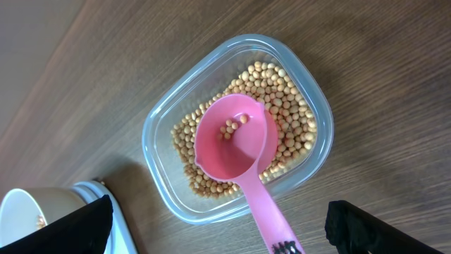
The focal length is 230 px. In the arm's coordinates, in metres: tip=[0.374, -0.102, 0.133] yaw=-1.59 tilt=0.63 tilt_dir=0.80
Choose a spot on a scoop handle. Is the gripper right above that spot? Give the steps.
Scoop handle: at (276, 231)
Where the gripper would land: (283, 167)
Error right in the picture: about 0.008 m, ignoring height (the point only appears left of the landing spot because of the viewpoint)
Error up in the picture: about -0.032 m
Picture right, in the arm's axes = (cos(yaw), sin(yaw)) = (cos(-1.59), sin(-1.59)) = (-0.019, -1.000)
Picture up, in the arm's axes = (-sin(yaw), cos(yaw)) = (1.000, -0.019)
Move = error right * picture right + error up * picture up = 0.008 * (-0.019, -1.000) + (-0.032) * (1.000, -0.019) = (-0.032, -0.007) m
Goal = tip + move = (0.374, -0.102) + (-0.032, -0.007) = (0.342, -0.109) m
Distance to move = sqrt((-0.032)^2 + (-0.007)^2) = 0.033 m
Lined up (within 0.02 m)? 0.033 >= 0.02, so no
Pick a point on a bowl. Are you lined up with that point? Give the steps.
Bowl: at (248, 49)
Where the gripper would land: (283, 167)
Error right in the picture: about -0.021 m
Error up in the picture: about 0.093 m
Picture right, in the arm's axes = (cos(yaw), sin(yaw)) = (cos(-1.59), sin(-1.59)) = (-0.019, -1.000)
Picture up, in the arm's axes = (-sin(yaw), cos(yaw)) = (1.000, -0.019)
Move = error right * picture right + error up * picture up = -0.021 * (-0.019, -1.000) + 0.093 * (1.000, -0.019) = (0.093, 0.019) m
Goal = tip + move = (0.374, -0.102) + (0.093, 0.019) = (0.467, -0.083) m
Distance to move = sqrt(0.093^2 + 0.019^2) = 0.095 m
Lined up (within 0.02 m)? 0.095 >= 0.02, so no
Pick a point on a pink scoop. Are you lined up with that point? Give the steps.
Pink scoop: at (232, 159)
Where the gripper would land: (283, 167)
Error right in the picture: about -0.047 m
Error up in the picture: about 0.003 m
Picture right, in the arm's axes = (cos(yaw), sin(yaw)) = (cos(-1.59), sin(-1.59)) = (-0.019, -1.000)
Picture up, in the arm's axes = (-sin(yaw), cos(yaw)) = (1.000, -0.019)
Move = error right * picture right + error up * picture up = -0.047 * (-0.019, -1.000) + 0.003 * (1.000, -0.019) = (0.004, 0.047) m
Goal = tip + move = (0.374, -0.102) + (0.004, 0.047) = (0.378, -0.055) m
Distance to move = sqrt(0.004^2 + 0.047^2) = 0.047 m
Lined up (within 0.02 m)? 0.047 >= 0.02, so no
